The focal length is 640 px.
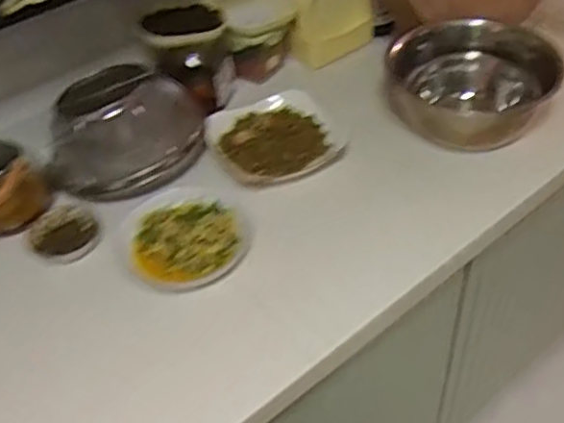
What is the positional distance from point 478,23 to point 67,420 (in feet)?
2.52

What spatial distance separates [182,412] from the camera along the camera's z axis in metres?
0.69

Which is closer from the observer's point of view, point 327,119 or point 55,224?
point 55,224

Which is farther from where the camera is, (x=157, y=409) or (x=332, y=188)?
(x=332, y=188)

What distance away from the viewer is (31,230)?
878mm

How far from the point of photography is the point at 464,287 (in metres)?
0.97

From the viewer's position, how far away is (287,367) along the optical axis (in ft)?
2.35

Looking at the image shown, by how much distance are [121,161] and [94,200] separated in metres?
0.07

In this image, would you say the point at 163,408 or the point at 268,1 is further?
the point at 268,1

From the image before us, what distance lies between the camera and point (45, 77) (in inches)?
39.17

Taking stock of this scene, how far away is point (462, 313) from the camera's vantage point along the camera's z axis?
40.43 inches

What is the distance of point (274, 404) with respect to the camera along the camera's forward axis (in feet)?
2.30

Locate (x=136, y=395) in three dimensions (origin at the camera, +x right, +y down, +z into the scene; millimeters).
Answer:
(-162, 205, 715)

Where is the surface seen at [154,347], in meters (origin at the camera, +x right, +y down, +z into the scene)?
(-0.151, 0.160, 0.755)

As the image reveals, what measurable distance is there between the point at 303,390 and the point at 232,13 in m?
0.58

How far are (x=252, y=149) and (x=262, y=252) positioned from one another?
0.21 m

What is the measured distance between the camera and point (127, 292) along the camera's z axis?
800mm

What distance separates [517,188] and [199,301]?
0.46 meters

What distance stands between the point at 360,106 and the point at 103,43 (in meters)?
0.43

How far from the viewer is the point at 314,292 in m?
0.78

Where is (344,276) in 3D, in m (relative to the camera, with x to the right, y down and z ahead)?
(0.078, 0.081, 0.793)

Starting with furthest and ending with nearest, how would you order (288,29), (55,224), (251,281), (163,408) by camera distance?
(288,29), (55,224), (251,281), (163,408)

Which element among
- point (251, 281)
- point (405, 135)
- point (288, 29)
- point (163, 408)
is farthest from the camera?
point (288, 29)
